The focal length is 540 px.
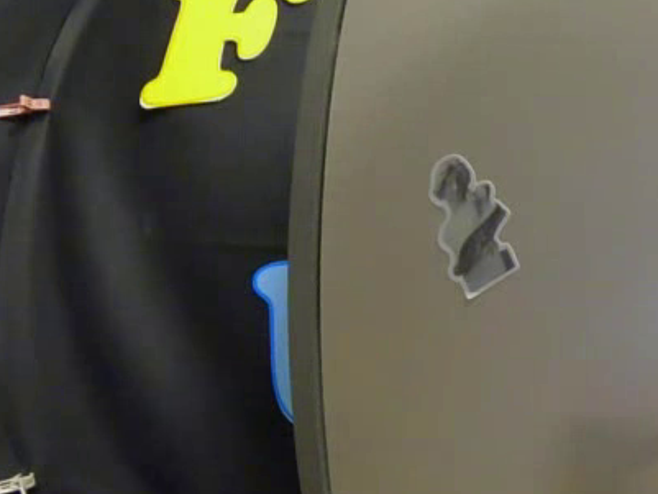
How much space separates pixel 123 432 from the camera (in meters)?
0.831

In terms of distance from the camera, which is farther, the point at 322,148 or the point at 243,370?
the point at 243,370

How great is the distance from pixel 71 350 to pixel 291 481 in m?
0.461

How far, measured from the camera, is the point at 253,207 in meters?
0.837

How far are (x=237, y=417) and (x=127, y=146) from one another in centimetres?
54.9

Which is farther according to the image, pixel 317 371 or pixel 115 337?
pixel 115 337

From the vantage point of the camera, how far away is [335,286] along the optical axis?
273 millimetres

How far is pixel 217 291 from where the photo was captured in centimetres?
83.4

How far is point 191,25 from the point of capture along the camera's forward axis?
89.4cm

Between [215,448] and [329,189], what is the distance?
0.703 metres

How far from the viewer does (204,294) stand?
837mm

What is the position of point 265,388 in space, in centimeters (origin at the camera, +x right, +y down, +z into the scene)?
(-11.2, 24.8, 81.3)

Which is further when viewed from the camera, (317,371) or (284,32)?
(284,32)

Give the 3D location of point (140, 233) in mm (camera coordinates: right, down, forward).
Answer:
(-326, -31, 856)

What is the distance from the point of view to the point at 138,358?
2.753 ft

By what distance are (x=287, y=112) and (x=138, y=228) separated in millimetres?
326

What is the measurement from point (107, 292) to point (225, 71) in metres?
0.460

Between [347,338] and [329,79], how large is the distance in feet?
0.539

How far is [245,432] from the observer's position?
812mm

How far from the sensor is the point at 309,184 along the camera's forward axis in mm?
293

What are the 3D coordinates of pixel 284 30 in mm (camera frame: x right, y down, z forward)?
(-107, -431, 867)
